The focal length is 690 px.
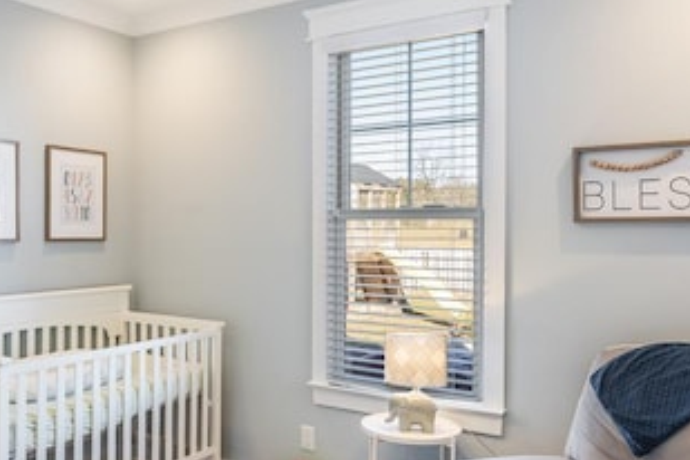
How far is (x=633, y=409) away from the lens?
236 cm

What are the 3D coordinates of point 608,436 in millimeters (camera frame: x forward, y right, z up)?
(2441, 850, -683)

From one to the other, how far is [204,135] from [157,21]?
743 millimetres

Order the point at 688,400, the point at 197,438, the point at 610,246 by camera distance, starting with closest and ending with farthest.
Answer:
the point at 688,400 → the point at 610,246 → the point at 197,438

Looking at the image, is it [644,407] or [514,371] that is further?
[514,371]

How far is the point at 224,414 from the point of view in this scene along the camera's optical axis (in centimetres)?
368

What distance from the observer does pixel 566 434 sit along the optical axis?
2889 millimetres

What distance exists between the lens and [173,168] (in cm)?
380

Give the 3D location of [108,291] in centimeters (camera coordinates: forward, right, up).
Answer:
(372, -134, -35)

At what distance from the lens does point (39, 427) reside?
253 cm

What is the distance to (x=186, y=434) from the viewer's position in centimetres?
343

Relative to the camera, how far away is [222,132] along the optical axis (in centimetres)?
364

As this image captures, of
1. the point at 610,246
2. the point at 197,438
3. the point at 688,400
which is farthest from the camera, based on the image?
the point at 197,438

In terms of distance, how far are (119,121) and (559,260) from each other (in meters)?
2.46

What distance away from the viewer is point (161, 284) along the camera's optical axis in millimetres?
3852

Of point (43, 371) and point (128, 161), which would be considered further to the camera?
point (128, 161)

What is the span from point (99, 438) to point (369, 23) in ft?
7.38

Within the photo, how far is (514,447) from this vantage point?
9.75 feet

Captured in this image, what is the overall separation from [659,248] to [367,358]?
1.31m

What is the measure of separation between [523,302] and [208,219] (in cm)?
167

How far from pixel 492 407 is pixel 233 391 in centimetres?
138

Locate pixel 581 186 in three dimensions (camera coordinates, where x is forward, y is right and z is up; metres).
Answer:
(2.84, 0.90, 0.17)

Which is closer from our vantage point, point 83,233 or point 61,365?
point 61,365
